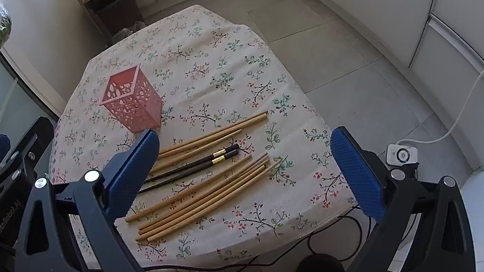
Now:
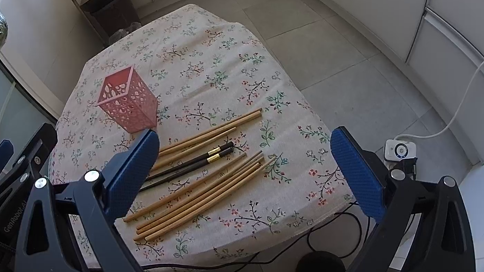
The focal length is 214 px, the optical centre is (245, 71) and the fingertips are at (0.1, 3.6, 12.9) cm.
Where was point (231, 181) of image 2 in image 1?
[236, 183]
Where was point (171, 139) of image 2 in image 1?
[175, 139]
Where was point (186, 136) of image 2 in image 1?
[191, 137]
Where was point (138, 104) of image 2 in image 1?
[143, 104]
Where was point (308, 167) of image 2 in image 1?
[313, 170]
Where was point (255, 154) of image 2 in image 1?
[260, 157]
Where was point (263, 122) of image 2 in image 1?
[269, 124]
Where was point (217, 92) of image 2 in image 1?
[223, 93]
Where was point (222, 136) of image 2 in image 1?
[227, 137]
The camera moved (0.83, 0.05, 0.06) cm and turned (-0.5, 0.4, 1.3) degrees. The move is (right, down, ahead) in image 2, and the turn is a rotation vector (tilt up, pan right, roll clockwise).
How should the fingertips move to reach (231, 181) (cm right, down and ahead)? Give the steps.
Same point in image 1: (236, 183)
Lens distortion: too large to triangulate
Estimated depth ≈ 27.1 cm
Right of the camera ≈ -2.0 cm
Down from the camera ≈ 15.4 cm
From the fingertips = (right, down, depth) - fingertips = (-2.0, 15.4, 27.1) - (0.1, 3.6, 12.9) = (-2.1, 11.8, 14.2) cm
Is that point where the fingertips would close? no
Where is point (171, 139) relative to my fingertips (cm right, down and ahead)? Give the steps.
Same point in image 1: (175, 139)
Lens distortion: small
With the camera's turn undone = (175, 139) rotated by (0.5, -0.4, -1.3) degrees = (175, 139)
Disparity in x = 175 - 171 = 4 px, too small to triangulate
Estimated depth ≈ 34.3 cm
Right of the camera ≈ -12.9 cm
Down from the camera ≈ 11.7 cm
From the fingertips = (right, down, depth) - fingertips = (-12.9, 11.7, 34.3) - (0.1, 3.6, 12.9) = (-13.0, 8.1, 21.4) cm
Is that point where the fingertips would close? no
